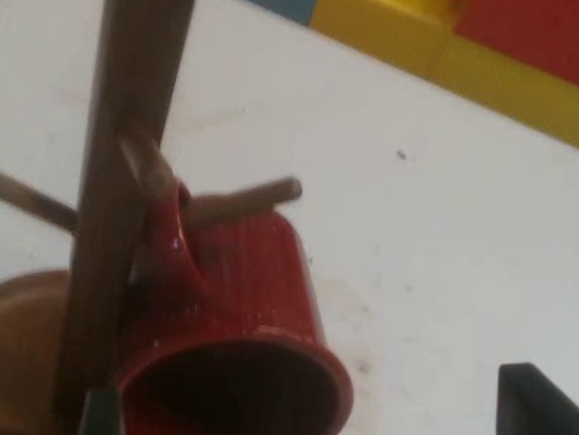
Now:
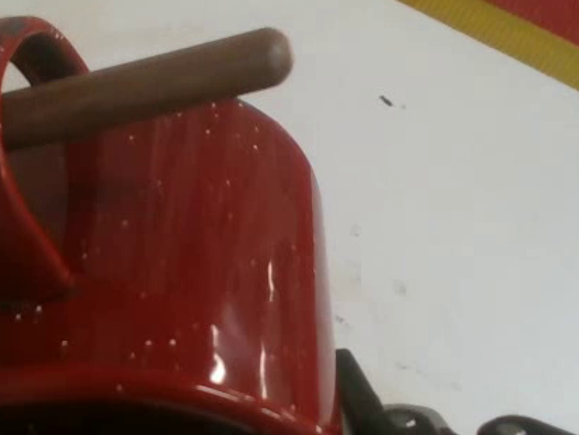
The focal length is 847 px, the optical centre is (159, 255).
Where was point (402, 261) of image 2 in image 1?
[407, 270]
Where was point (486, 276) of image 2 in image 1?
[468, 279]
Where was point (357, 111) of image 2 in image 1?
[378, 164]
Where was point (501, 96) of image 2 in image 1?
[488, 146]
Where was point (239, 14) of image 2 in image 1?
[291, 96]
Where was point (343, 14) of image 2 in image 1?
[369, 90]
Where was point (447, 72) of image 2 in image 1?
[447, 130]
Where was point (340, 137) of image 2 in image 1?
[365, 184]
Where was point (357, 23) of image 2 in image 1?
[379, 96]
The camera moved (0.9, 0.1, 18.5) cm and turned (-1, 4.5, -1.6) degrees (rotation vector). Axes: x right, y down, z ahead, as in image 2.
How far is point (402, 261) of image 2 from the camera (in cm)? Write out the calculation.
Same point in image 1: (407, 270)
Lens distortion: small
Corrected for the turn = (407, 270) rotated by (1, -4.5, 1.6) degrees = (336, 261)
Disparity in x = 336 - 402 = -66 px
Pixels from centre = 336 - 159 = 177 px
Depth = (focal length * move right - pixels from centre * move ahead) / disparity = (847 * 0.9 - 177 * 18.5) / (-66) = (762.3 - 3274.5) / (-66) = -2512.2 / (-66) = 38.1 cm
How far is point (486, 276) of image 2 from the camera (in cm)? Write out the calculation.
Same point in image 1: (468, 279)
Lens distortion: small
Corrected for the turn = (468, 279) rotated by (1, -4.5, 1.6) degrees = (394, 271)
Disparity in x = 394 - 486 = -92 px
Pixels from centre = 394 - 159 = 235 px
Depth = (focal length * move right - pixels from centre * move ahead) / disparity = (847 * 0.9 - 235 * 18.5) / (-92) = (762.3 - 4347.5) / (-92) = -3585.2 / (-92) = 39.0 cm
